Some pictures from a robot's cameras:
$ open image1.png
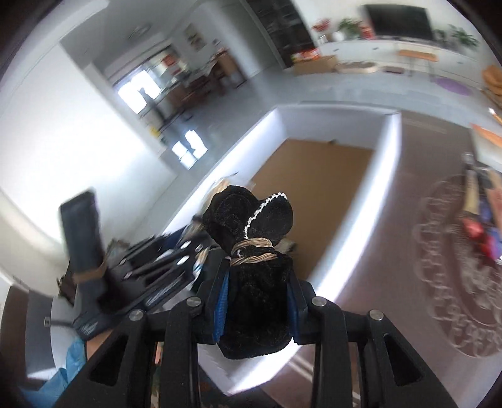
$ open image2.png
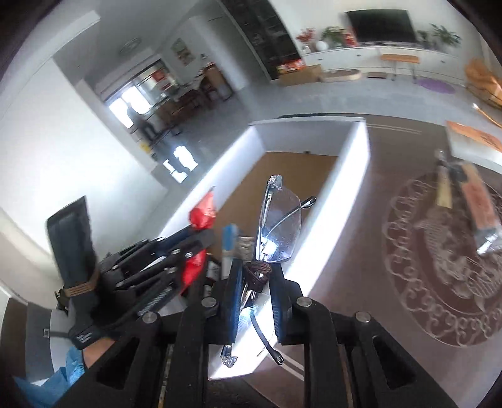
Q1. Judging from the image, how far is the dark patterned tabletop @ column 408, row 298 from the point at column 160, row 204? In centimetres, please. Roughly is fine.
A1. 226

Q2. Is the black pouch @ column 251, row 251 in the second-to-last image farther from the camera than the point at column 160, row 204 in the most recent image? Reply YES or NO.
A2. NO

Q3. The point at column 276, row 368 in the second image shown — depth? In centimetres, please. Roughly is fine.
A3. 22

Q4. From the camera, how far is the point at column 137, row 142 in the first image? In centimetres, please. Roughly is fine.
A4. 155

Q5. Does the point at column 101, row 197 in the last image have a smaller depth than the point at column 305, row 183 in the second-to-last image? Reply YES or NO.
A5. NO

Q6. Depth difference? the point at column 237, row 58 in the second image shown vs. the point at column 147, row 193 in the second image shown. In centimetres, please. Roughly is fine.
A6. 145

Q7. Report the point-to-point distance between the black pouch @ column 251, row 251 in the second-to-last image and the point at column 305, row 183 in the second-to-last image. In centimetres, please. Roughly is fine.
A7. 30

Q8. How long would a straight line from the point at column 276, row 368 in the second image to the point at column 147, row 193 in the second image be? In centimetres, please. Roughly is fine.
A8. 206

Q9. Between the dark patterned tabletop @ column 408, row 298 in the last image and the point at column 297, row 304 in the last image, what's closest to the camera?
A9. point at column 297, row 304 in the last image

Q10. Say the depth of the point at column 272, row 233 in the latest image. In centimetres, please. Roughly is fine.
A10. 15

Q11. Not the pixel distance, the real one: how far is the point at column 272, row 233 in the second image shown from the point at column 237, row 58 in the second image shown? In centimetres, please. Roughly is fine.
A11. 479

